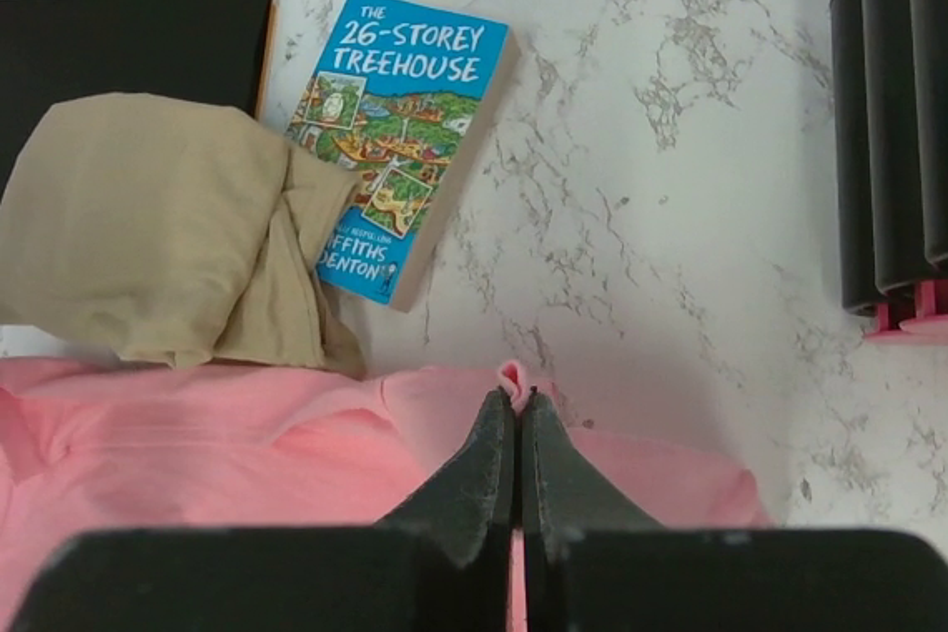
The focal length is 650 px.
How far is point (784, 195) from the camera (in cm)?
39.7
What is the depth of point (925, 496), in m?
0.357
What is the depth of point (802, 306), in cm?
38.5
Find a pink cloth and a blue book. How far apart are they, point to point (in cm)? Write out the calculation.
Pink cloth: at (208, 444), depth ≈ 43.0 cm
Blue book: at (393, 108), depth ≈ 43.1 cm
Offset across the image ≈ 25.5 cm
Depth offset = 43.1 - 43.0 = 0.1 cm
Straight-line distance = √(offset across the image² + depth offset²) = √(25.5² + 0.1²) = 25.5 cm
